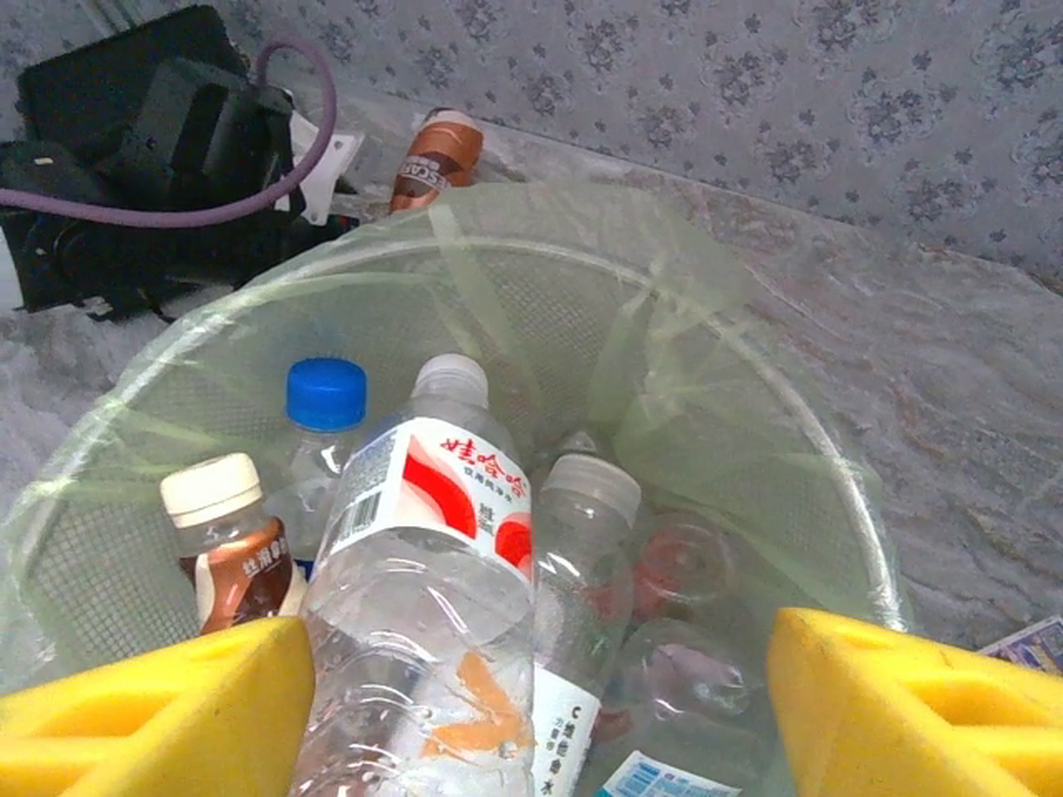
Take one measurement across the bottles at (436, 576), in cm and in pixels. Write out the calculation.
Real span ≈ 6.5 cm
Opposite edges: (313, 575), (530, 577)
Span in pixels = √((530 - 313)² + (577 - 575)²) = 217 px
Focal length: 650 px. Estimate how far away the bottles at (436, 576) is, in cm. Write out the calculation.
Depth = focal length × real span / span in pixels = 650 × 6.5 / 217 = 19.5 cm
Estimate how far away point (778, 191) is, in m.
0.579
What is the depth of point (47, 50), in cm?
71.9
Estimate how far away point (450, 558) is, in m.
0.182
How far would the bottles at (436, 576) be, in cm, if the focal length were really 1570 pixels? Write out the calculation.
Depth = focal length × real span / span in pixels = 1570 × 6.5 / 217 = 47.0 cm
